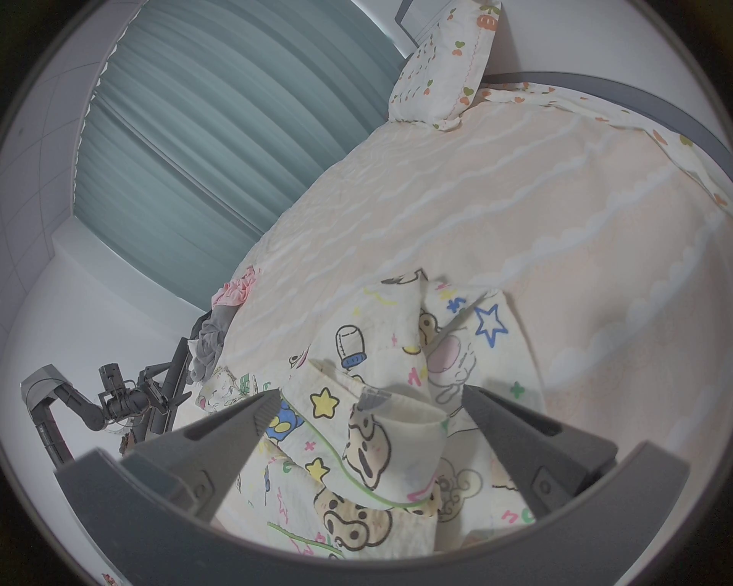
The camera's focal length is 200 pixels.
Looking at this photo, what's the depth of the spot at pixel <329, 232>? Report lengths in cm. about 39.4 cm
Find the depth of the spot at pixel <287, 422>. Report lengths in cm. about 13.2 cm
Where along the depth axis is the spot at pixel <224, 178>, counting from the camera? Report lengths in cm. about 118.5 cm
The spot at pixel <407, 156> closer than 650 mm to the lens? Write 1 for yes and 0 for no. 1
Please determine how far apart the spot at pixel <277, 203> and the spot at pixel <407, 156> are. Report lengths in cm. about 137.8 cm
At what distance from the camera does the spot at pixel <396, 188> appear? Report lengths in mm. about 302 mm
